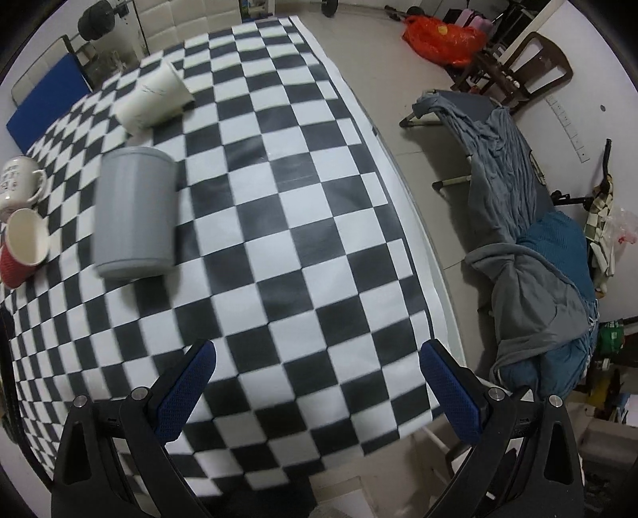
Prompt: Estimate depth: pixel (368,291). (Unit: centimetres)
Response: Pixel (368,291) sits 21.9cm from the camera.

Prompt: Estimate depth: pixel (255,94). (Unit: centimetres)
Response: Pixel (255,94) sits 23.0cm from the camera.

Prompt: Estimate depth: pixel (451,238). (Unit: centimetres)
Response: Pixel (451,238) sits 102.6cm from the camera.

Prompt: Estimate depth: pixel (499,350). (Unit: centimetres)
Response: Pixel (499,350) sits 90.4cm from the camera.

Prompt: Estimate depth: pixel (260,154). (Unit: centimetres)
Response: Pixel (260,154) sits 22.2cm from the camera.

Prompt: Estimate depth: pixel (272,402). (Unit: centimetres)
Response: Pixel (272,402) sits 19.8cm from the camera.

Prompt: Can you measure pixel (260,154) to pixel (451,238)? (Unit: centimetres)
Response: The distance from pixel (260,154) to pixel (451,238) is 105.3cm.

